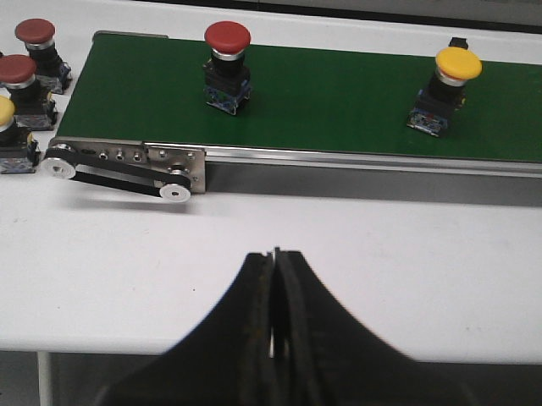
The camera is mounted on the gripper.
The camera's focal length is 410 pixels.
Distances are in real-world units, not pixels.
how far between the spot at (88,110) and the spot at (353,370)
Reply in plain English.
About 14.7 inches.
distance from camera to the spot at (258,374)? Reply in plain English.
It's about 2.6 inches away.
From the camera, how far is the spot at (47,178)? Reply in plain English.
I'd estimate 16.3 inches.
